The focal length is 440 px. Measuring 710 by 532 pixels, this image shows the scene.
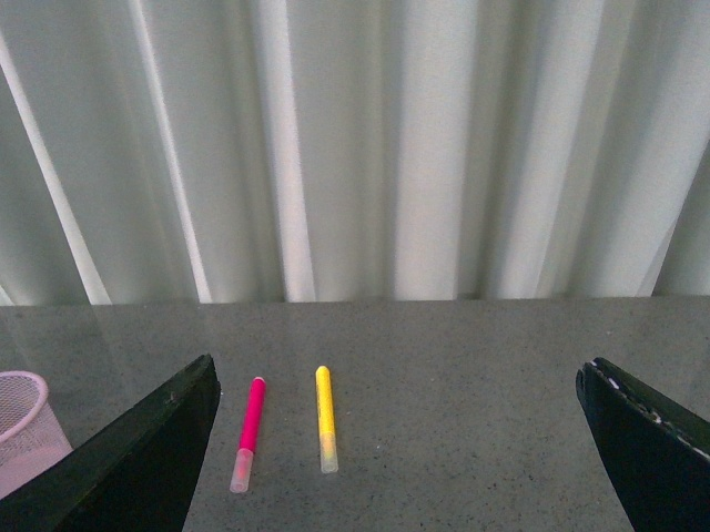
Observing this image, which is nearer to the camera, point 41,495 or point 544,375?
point 41,495

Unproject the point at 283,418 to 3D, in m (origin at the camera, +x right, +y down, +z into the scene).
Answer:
(-0.075, 0.154, 0.460)

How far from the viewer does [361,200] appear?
0.611 m

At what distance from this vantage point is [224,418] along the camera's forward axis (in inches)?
18.19

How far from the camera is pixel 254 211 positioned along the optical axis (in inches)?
24.59

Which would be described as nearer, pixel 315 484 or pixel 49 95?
pixel 315 484

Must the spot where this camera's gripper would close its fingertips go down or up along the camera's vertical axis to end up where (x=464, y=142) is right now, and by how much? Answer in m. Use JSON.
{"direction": "up", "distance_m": 0.178}

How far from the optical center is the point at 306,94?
1.648 ft

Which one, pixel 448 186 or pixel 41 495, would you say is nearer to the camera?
pixel 41 495

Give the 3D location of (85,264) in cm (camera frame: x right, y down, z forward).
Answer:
(-37.7, -1.0, 61.4)

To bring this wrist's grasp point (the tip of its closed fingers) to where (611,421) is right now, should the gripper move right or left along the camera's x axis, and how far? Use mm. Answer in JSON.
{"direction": "right", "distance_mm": 43}

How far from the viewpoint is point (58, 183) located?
0.538m

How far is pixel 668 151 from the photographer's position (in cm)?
54.3

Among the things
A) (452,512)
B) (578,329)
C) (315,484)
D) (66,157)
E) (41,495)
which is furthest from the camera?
(578,329)

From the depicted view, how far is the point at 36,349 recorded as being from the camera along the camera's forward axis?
1.865ft

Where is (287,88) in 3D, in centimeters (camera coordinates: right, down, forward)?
(-7.6, -20.7, 49.6)

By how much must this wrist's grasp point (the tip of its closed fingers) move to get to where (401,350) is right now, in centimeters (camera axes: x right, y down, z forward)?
(4.9, 7.7, 45.1)

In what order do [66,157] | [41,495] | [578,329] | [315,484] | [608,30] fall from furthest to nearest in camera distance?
[578,329] → [66,157] → [608,30] → [315,484] → [41,495]

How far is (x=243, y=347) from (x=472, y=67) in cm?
42.9

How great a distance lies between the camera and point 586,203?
632 millimetres

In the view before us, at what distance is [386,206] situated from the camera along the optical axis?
0.624m

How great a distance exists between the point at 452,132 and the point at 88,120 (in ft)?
1.445

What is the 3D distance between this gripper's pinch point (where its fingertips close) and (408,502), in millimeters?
329

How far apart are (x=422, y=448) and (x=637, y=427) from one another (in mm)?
373

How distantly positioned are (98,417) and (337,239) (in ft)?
1.164

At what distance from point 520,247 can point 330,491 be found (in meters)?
0.412

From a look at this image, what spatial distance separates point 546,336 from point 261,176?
1.422 ft
